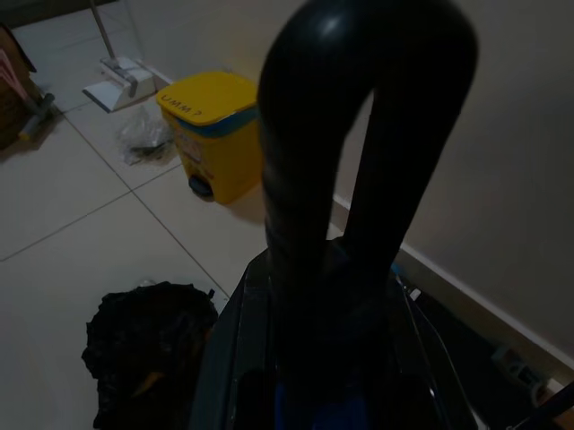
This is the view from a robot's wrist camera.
What depth does the camera see the surface at (390,360) at? Answer in centimetres. Round it. Maybe 7 cm.
Which of the two, the surface at (13,96) or the surface at (410,317), is further from the camera? The more distant is the surface at (13,96).
What's the z-distance of the surface at (149,148) from the camera? Answer in centimetres. Round it. I'd say 106 cm.
What is the depth value of the surface at (451,289)? Answer in centimetres. Round it. 73 cm or so.
What's the range from the camera to the surface at (138,250)? Answer in centimetres. Round it. Roughly 87 cm from the viewpoint.
Give the depth of the surface at (216,227) relative to the camera. Answer in centimetres. Round it. Somewhere near 92 cm.
Can you estimate how far the surface at (13,96) is from the surface at (149,148)? Answer in centimetres. Round it. Roughly 44 cm in a straight line.
